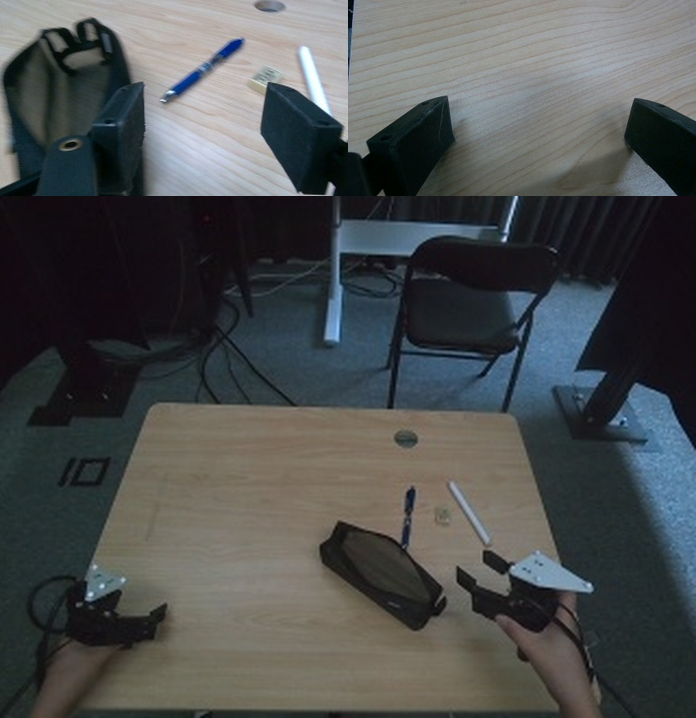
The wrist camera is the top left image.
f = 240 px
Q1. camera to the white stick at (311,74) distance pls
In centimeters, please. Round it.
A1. 25 cm.

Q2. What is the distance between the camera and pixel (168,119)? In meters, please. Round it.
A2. 0.24 m.

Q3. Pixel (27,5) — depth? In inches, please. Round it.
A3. 18 in.

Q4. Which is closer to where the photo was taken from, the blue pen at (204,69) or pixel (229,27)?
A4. The blue pen at (204,69).

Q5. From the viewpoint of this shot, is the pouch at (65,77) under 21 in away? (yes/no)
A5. Yes.

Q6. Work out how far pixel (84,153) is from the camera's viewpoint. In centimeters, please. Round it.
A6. 6 cm.

